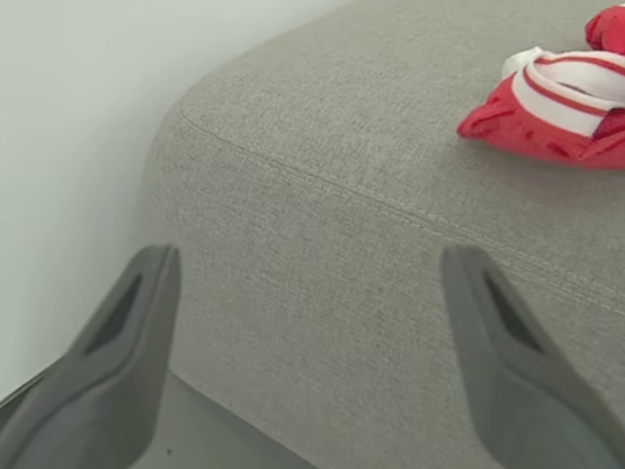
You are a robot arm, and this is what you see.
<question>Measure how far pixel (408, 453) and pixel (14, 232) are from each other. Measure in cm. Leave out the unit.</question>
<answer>34.3</answer>
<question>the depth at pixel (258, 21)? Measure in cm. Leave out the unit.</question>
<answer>64.0</answer>
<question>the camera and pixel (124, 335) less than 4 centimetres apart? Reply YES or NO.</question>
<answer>NO</answer>
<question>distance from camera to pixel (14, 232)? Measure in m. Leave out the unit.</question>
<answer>0.516</answer>
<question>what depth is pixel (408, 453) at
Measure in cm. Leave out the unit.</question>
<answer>37.5</answer>
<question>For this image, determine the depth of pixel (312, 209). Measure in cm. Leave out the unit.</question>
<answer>36.6</answer>
